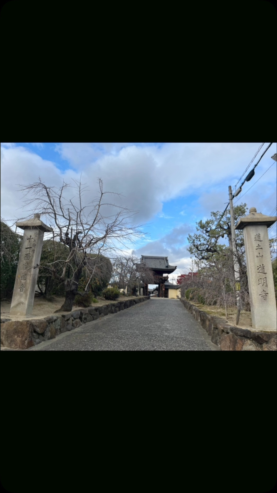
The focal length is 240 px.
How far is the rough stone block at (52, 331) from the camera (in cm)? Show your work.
Edge pixels: (51, 323), (52, 339)
Physical size ≈ 26.1 cm
Apparent size = sqrt((52 - 51)^2 + (339 - 323)^2) = 16 px
Depth = focal length * physical size / apparent size = 240 * 26.1 / 16 = 391.5 cm
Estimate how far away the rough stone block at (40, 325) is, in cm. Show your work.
Edge pixels: (30, 322), (47, 322)
Physical size ≈ 26.4 cm
Apparent size = 47 - 30 = 17 px
Depth = focal length * physical size / apparent size = 240 * 26.4 / 17 = 372.7 cm
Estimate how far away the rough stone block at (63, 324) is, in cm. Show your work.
Edge pixels: (62, 314), (62, 332)
Physical size ≈ 34.7 cm
Apparent size = 332 - 314 = 18 px
Depth = focal length * physical size / apparent size = 240 * 34.7 / 18 = 462.7 cm
